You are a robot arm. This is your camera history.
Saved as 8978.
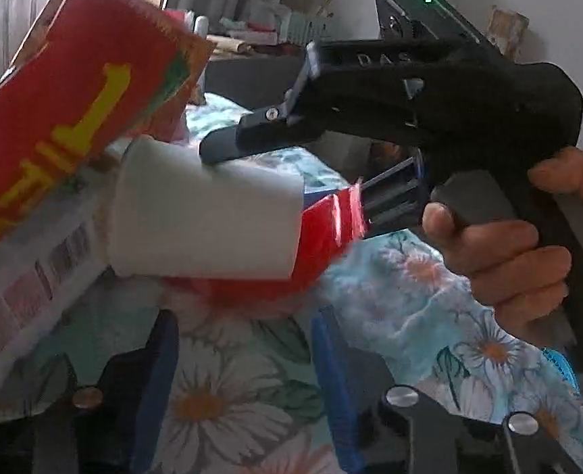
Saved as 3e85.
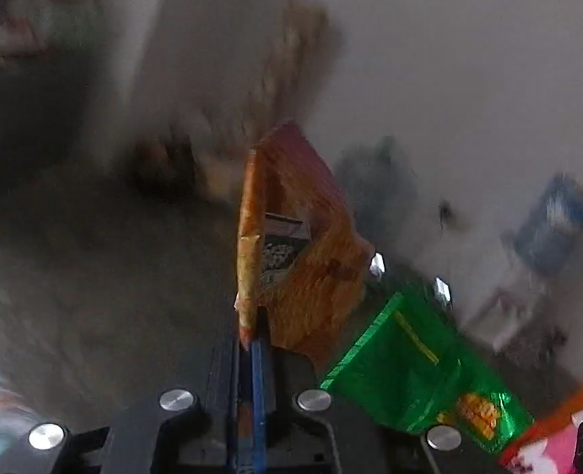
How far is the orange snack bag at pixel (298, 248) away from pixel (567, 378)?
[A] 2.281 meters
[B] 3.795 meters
[A]
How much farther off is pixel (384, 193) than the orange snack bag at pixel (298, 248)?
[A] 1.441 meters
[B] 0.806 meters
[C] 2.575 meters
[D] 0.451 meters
[A]
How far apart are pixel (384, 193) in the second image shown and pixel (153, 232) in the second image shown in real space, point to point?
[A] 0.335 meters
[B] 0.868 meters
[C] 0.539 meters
[B]
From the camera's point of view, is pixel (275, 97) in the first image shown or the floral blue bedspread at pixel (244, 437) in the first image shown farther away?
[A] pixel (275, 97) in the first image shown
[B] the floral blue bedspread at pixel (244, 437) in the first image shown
[A]
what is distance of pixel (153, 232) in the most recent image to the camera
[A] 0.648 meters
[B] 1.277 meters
[B]
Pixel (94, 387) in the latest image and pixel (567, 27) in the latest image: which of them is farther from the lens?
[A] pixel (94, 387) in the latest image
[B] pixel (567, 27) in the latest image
[B]
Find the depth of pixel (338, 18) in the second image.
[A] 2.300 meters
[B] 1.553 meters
[B]
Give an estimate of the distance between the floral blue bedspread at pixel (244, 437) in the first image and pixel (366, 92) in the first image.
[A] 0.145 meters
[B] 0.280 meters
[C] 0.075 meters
[A]
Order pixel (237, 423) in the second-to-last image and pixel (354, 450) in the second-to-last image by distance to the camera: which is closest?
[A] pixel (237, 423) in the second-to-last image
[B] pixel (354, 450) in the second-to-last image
[B]
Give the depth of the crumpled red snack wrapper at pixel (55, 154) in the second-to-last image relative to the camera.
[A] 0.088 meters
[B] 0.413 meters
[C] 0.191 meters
[A]
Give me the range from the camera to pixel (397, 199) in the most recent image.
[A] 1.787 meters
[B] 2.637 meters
[A]
